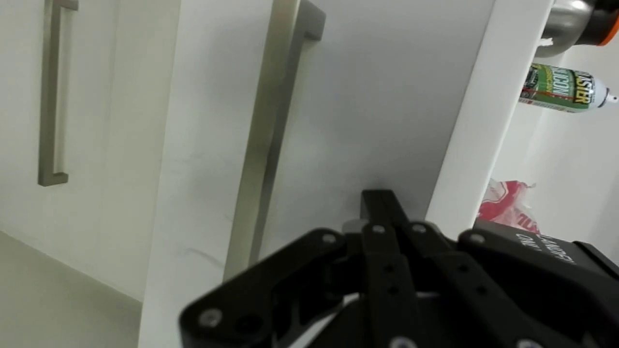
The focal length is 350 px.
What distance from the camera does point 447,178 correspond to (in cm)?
16.8

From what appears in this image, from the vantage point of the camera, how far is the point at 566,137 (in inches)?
30.68

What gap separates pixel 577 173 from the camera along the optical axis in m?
0.783

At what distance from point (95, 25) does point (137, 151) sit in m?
0.165

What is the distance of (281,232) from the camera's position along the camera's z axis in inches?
7.61

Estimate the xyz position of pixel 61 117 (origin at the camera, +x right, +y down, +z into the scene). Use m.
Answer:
(-0.341, -0.078, 0.482)

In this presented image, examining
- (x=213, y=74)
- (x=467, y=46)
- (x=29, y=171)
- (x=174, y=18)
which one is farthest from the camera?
(x=29, y=171)

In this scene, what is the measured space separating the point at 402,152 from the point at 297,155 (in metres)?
0.053

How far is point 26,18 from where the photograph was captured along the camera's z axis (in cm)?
48.3

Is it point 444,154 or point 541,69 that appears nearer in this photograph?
point 444,154

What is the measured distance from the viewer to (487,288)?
9.0cm

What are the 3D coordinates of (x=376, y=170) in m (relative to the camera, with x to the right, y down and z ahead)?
(0.032, -0.002, 0.175)

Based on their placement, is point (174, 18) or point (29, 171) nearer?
point (174, 18)

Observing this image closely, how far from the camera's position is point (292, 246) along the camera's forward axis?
0.115m

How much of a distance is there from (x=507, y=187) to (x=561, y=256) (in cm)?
25.7

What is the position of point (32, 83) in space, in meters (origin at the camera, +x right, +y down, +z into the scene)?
(-0.391, -0.127, 0.495)

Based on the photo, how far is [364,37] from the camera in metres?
0.164

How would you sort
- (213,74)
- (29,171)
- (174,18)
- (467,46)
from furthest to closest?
(29,171), (174,18), (213,74), (467,46)

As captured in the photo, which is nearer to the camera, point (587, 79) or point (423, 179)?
point (423, 179)

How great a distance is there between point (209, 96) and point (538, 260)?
164mm

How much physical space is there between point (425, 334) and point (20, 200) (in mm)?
693

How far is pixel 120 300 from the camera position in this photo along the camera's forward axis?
522mm

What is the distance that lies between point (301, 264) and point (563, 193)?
0.896m
